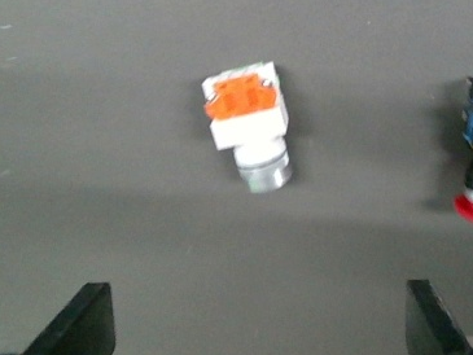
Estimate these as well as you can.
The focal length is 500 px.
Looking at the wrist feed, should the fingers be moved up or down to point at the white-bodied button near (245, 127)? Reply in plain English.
In this camera frame, the fingers aim at the white-bodied button near (245, 127) once they move up.

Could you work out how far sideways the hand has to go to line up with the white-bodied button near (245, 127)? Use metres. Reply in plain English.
The lateral shift required before the jaws line up with the white-bodied button near (245, 127) is 0.014 meters to the left.

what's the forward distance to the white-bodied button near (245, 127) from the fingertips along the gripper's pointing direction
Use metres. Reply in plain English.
The forward offset of the white-bodied button near (245, 127) from the gripper's fingertips along the gripper's pointing direction is 0.093 meters.

